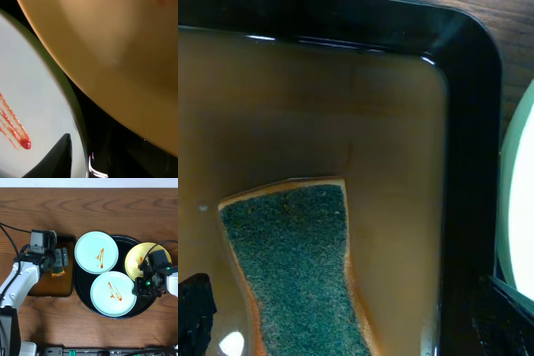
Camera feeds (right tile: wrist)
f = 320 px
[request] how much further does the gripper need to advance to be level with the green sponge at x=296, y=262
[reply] around 3.0 centimeters
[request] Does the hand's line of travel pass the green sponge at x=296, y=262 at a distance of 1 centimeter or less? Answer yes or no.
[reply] no
